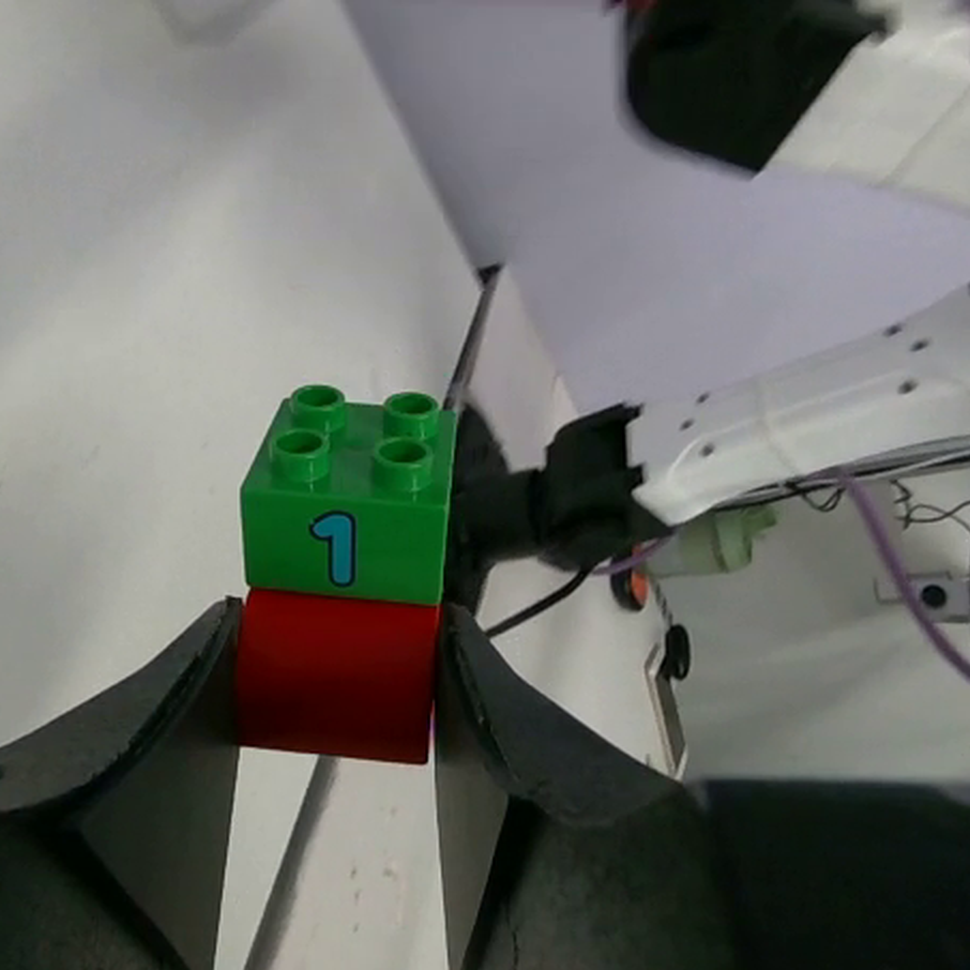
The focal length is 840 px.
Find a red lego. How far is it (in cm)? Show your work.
Pixel: (335, 673)
Opposite edges: (327, 753), (343, 597)
Size in the image = sqrt((343 - 327)^2 + (753 - 597)^2) = 157 px
Physical size: about 2.5 cm
Depth = focal length * physical size / size in the image = 840 * 2.5 / 157 = 13.4 cm
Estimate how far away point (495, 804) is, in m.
0.065
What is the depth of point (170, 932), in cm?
9.0
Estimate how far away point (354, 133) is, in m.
0.581
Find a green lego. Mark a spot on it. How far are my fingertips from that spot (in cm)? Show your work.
Where the fingertips would meet: pixel (338, 619), depth: about 14.9 cm
Green lego: pixel (347, 482), depth: about 12.6 cm
Forward = object depth - fingertip depth = 12.6 - 14.9 = -2.3 cm
Right of the fingertips: about 0.2 cm
Down from the fingertips: about -2.3 cm
Distance = sqrt(forward^2 + right^2 + down^2) = sqrt((-2.3)^2 + 0.2^2 + (-2.3)^2) = 3.3 cm
